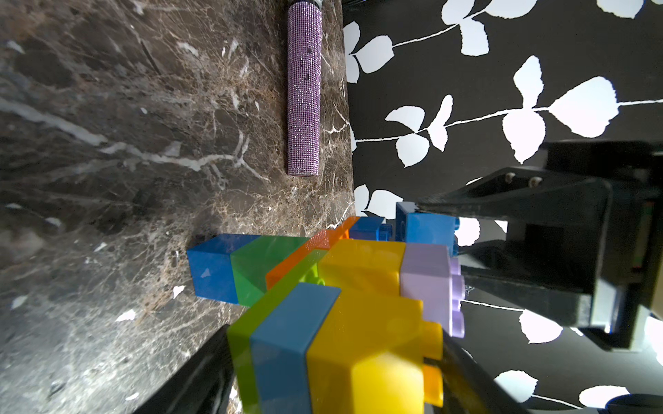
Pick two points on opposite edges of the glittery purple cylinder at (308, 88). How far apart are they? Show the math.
True size ≈ 3.7 cm
Endpoints: (288, 88), (320, 88)
Apparent size = 320 − 288 = 32 px
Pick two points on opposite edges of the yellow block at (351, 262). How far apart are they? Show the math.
True size ≈ 3.5 cm
Endpoints: (322, 259), (399, 269)
Apparent size = √((399 − 322)² + (269 − 259)²) = 78 px
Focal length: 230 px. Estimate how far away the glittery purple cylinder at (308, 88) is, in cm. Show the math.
Distance = focal length × true size ÷ apparent size = 230 × 3.7 ÷ 32 = 26.6 cm
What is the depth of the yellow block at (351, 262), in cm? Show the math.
Distance = focal length × true size ÷ apparent size = 230 × 3.5 ÷ 78 = 10.3 cm
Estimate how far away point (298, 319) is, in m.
0.073
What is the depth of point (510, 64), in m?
0.497
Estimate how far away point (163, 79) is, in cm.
14.3
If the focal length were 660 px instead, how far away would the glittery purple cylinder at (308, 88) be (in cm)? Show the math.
Distance = focal length × true size ÷ apparent size = 660 × 3.7 ÷ 32 = 76.3 cm
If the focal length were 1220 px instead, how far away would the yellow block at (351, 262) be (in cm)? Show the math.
Distance = focal length × true size ÷ apparent size = 1220 × 3.5 ÷ 78 = 54.7 cm
